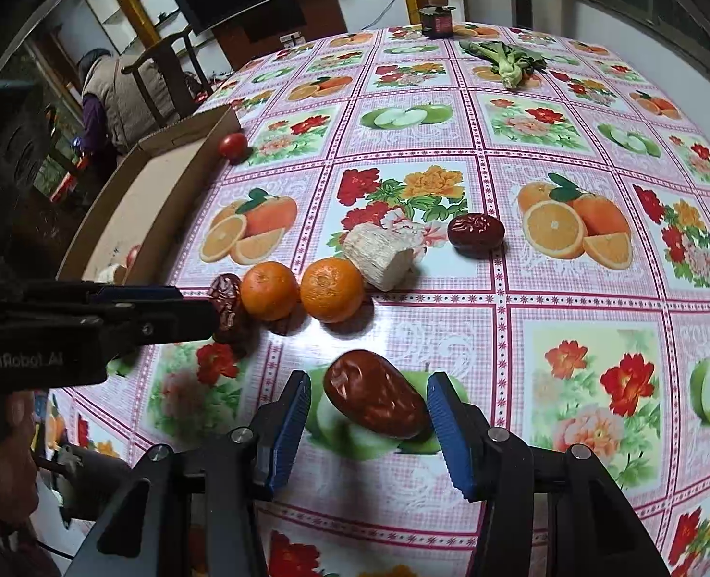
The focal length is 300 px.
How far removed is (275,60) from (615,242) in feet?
2.121

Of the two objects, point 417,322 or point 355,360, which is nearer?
point 355,360

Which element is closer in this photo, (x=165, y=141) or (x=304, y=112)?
(x=304, y=112)

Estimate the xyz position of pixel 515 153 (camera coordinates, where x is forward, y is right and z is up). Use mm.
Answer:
(191, 124, 108)

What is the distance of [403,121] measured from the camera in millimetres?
239

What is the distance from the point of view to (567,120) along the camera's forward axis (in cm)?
20.0

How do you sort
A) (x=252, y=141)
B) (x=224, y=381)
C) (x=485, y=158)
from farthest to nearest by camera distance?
(x=252, y=141)
(x=485, y=158)
(x=224, y=381)

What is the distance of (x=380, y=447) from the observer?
0.413 ft

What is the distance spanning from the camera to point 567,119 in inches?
7.88

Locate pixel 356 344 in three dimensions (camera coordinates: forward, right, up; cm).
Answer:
(15.4, 0.1, -2.9)

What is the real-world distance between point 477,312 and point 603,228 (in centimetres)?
11.6

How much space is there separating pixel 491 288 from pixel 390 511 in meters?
0.126

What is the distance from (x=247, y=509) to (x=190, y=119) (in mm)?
438

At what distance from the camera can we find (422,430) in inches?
4.91

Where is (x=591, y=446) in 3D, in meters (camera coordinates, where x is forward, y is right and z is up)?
(0.095, 0.116, -0.077)

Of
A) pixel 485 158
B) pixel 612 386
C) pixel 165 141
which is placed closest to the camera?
pixel 612 386

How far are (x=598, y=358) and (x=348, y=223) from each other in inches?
6.83

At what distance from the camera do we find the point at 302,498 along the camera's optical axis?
121 mm

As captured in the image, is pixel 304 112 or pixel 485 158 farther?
pixel 304 112

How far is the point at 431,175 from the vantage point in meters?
0.198

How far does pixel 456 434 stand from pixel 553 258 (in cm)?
12.5

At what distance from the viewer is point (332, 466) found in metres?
0.126

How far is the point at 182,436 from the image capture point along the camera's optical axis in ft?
0.501
